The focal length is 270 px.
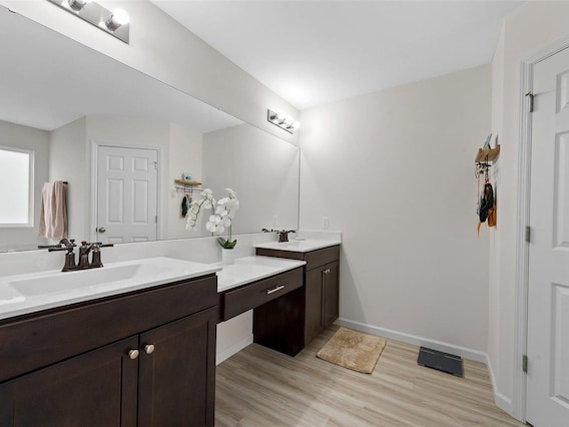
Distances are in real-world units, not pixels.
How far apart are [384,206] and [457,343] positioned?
4.35 ft

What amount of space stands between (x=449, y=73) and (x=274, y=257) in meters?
2.23

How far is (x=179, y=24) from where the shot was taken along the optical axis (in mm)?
1794

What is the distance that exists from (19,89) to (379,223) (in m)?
2.64

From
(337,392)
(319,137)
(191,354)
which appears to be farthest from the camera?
(319,137)

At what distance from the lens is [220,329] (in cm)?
218

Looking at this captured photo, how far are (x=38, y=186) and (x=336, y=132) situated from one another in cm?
249

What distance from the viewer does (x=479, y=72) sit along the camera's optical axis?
2211mm

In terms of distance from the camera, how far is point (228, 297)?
1468mm

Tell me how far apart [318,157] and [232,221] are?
4.32ft

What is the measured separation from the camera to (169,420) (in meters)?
1.17

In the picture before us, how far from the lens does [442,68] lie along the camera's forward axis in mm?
2272

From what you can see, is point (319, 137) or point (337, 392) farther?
point (319, 137)

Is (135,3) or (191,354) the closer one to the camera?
(191,354)

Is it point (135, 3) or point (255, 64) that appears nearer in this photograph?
point (135, 3)

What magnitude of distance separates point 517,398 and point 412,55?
7.99 feet

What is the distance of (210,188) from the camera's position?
202cm

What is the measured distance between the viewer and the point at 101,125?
4.87 ft

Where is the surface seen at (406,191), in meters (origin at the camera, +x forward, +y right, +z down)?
(2.52, 1.15, -0.20)

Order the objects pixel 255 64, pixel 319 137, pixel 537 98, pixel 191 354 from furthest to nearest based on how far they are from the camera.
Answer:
1. pixel 319 137
2. pixel 255 64
3. pixel 537 98
4. pixel 191 354

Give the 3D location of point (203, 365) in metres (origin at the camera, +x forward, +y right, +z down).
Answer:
(1.31, -0.39, 0.74)

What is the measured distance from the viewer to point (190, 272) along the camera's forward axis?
126 centimetres

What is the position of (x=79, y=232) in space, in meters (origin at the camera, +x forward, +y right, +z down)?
(1.39, -1.05, 0.10)
